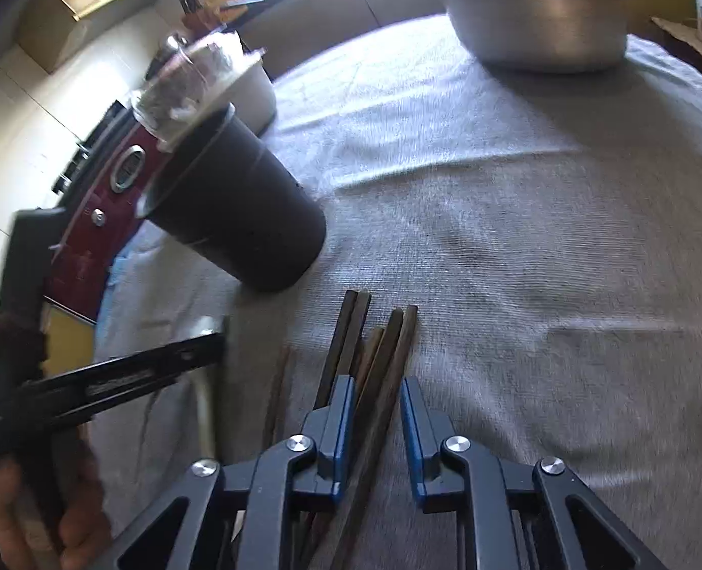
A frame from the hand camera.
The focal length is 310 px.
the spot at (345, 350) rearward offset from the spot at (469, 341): 1.0 inches.
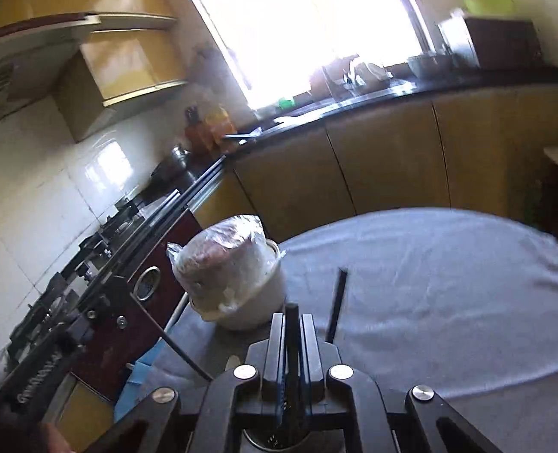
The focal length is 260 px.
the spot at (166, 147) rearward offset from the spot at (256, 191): 15.5 inches.
